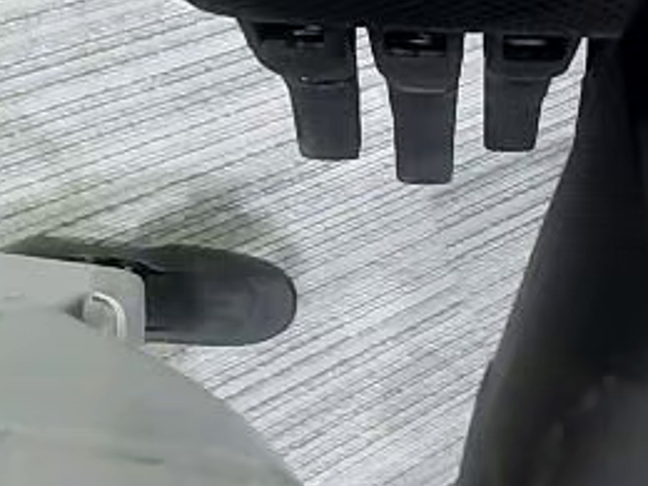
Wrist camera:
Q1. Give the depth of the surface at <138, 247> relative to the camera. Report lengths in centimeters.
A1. 61.9 centimeters.

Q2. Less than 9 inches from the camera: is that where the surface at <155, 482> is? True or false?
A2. True.

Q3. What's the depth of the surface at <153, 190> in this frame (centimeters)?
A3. 62.2 centimeters.

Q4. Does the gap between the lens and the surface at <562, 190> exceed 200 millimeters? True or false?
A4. False.

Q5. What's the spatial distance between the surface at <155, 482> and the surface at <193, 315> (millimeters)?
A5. 427 millimeters.

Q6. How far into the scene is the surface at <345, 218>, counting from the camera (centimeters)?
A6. 65.0 centimeters.

